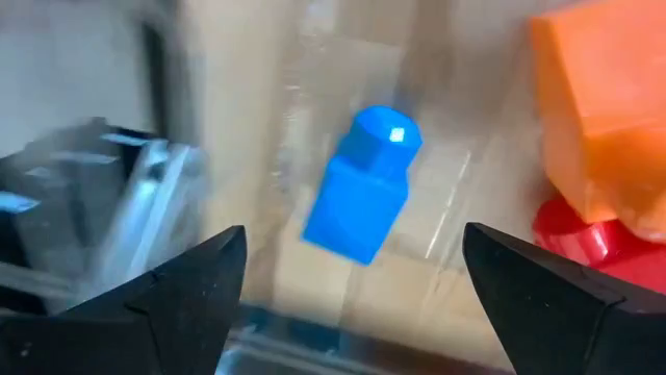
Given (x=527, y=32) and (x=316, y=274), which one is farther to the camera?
(x=316, y=274)

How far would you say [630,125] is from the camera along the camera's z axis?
0.095 meters

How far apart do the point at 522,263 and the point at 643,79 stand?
66mm

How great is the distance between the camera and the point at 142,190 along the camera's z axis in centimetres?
17.2

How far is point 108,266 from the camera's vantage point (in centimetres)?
16.6

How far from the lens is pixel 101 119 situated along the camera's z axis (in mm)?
177

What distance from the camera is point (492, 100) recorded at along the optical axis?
137mm

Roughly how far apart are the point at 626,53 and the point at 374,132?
0.076 m

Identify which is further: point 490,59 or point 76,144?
point 76,144

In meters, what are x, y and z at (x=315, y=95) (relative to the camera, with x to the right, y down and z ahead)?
(-0.007, -0.040, 0.150)

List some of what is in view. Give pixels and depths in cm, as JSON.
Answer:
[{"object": "blue brick", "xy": [363, 198], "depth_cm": 12.8}]

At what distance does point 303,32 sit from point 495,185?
0.108m

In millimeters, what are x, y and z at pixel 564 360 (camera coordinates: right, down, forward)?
(48, 36, 69)

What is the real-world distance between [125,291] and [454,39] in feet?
0.432

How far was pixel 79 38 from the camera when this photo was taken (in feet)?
0.517

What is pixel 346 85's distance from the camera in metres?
0.145

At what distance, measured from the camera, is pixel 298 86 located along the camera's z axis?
14.9cm

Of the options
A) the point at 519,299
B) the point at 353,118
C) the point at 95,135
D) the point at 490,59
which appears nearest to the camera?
the point at 519,299
